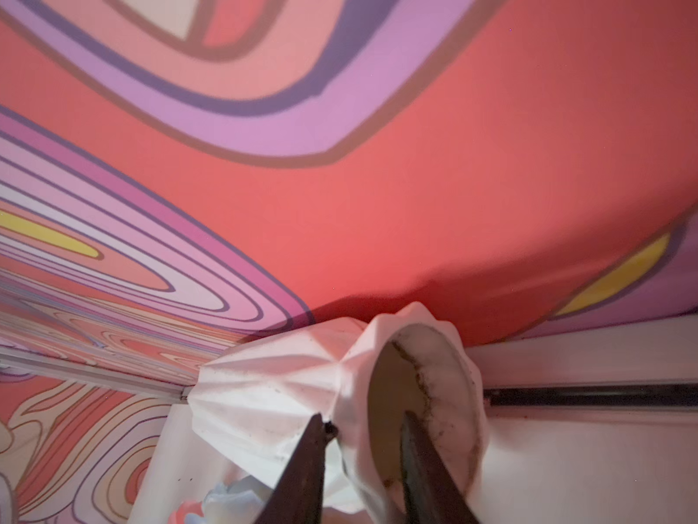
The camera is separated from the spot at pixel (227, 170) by 0.100 m.
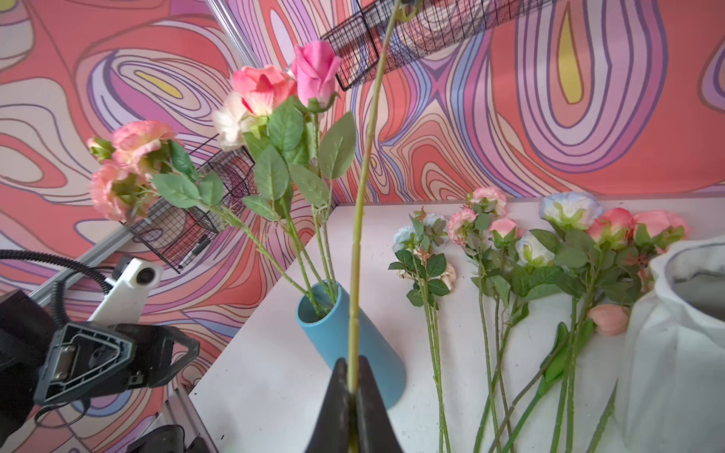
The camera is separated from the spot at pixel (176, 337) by 0.331 m.
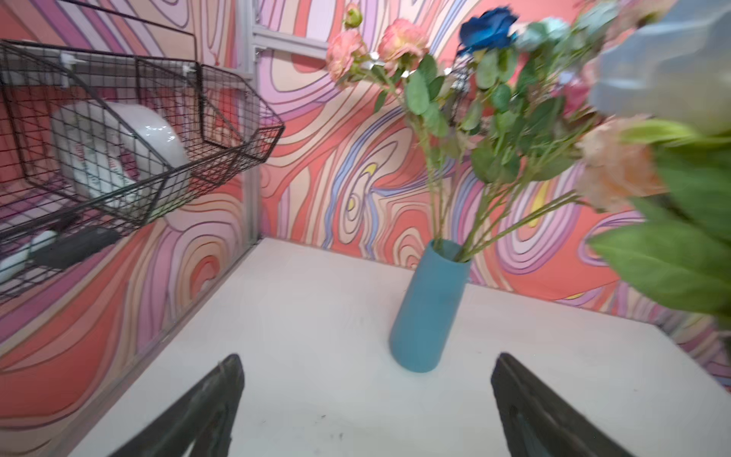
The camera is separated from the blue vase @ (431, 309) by 0.394 m.
